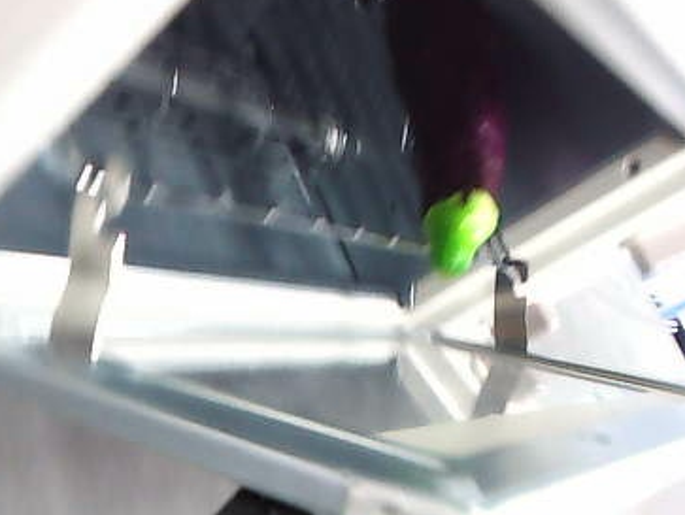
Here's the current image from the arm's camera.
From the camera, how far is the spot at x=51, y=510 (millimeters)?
261 mm
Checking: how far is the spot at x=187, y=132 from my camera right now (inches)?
15 in
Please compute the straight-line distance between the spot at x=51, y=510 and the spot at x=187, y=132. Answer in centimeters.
18 cm
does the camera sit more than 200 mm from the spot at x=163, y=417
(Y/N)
N
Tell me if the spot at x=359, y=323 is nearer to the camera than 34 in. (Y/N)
Y
